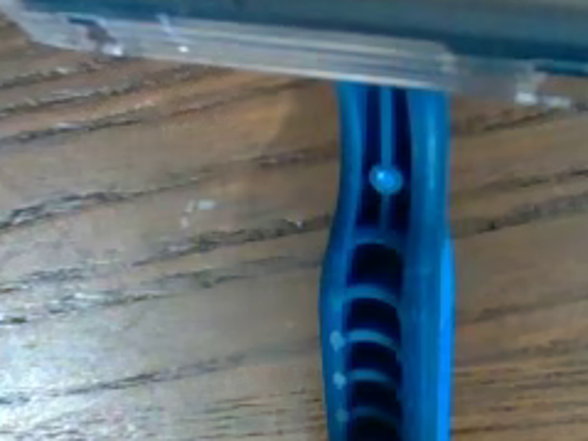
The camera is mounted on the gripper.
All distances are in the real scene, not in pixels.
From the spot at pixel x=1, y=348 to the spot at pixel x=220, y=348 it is 2.3 centimetres.
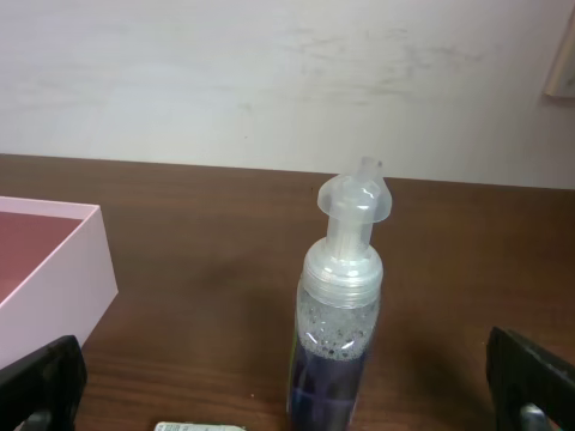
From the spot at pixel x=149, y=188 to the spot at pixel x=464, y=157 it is 47.8 centimetres.
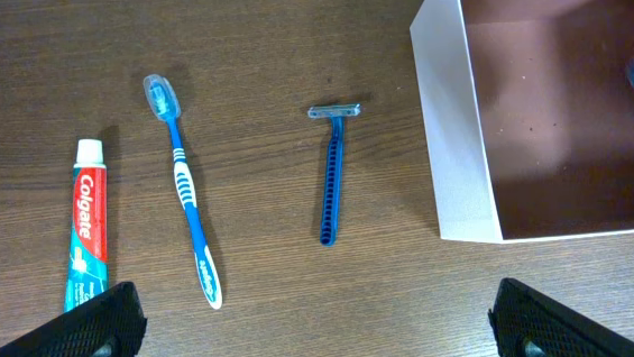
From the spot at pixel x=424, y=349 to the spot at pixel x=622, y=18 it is 33.9 centimetres.
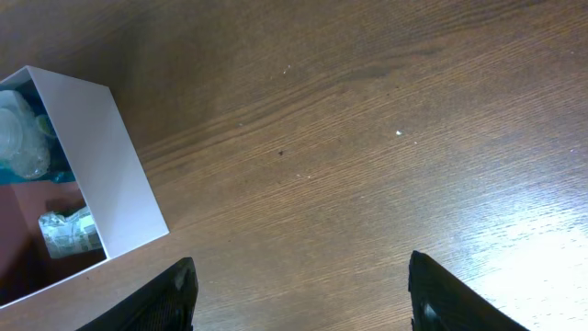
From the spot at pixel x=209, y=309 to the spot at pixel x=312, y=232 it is 15.5 centimetres.
